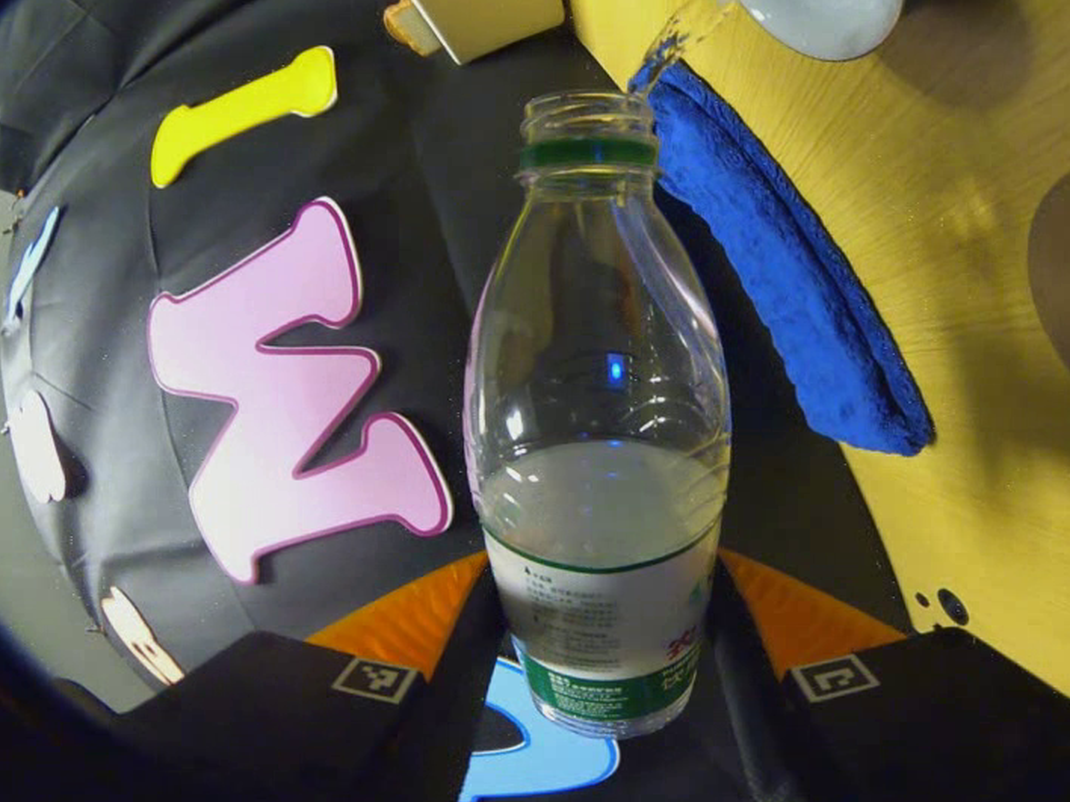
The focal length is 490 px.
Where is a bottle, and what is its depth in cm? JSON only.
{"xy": [596, 413], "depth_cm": 8.8}
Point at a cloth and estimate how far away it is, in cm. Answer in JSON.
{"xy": [789, 263], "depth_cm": 27.2}
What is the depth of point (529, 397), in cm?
9.0
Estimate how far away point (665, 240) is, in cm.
9.7
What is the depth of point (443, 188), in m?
0.438
